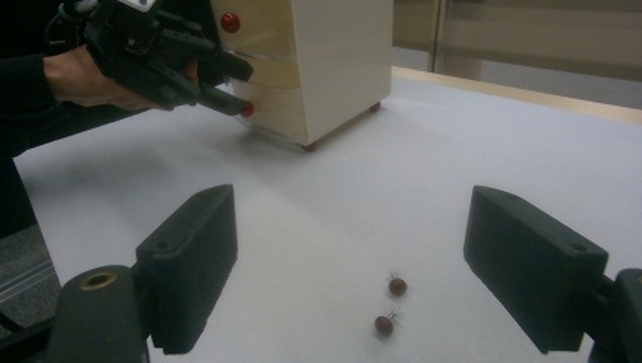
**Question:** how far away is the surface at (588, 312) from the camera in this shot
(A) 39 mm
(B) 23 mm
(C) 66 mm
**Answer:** C

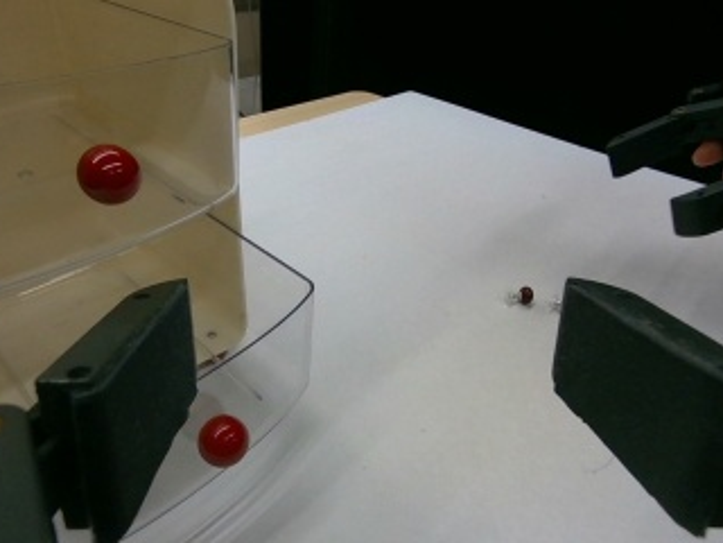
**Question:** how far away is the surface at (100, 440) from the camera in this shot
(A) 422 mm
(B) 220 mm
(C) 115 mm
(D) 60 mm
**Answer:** D

